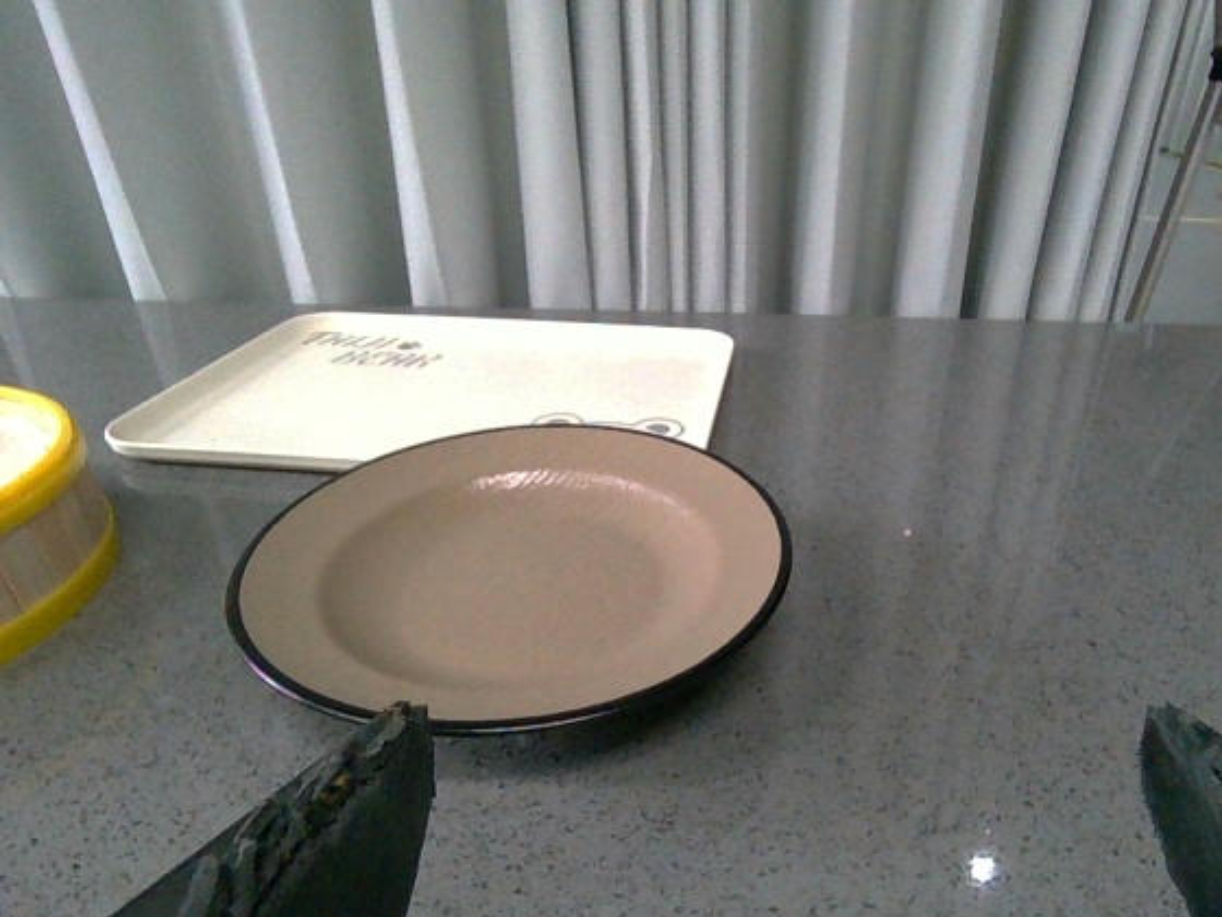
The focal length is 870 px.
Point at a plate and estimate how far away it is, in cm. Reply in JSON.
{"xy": [520, 577], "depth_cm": 39.3}
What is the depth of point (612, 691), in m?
0.28
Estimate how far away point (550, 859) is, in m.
0.28
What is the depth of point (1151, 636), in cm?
38.6
